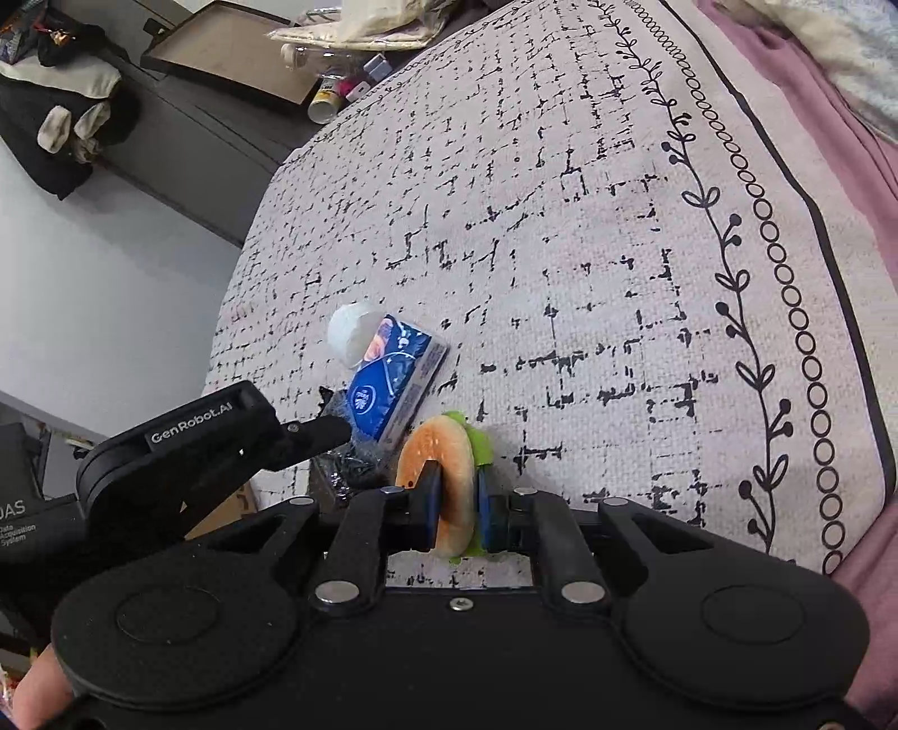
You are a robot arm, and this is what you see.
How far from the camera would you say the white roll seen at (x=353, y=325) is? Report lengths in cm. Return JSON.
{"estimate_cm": 26.0}
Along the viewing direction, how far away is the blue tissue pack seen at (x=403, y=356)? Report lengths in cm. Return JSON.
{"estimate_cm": 22.9}
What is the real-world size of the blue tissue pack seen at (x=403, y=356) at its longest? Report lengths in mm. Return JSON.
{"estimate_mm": 67}
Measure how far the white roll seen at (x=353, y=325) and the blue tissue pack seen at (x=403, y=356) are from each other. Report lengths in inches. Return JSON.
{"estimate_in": 2.1}
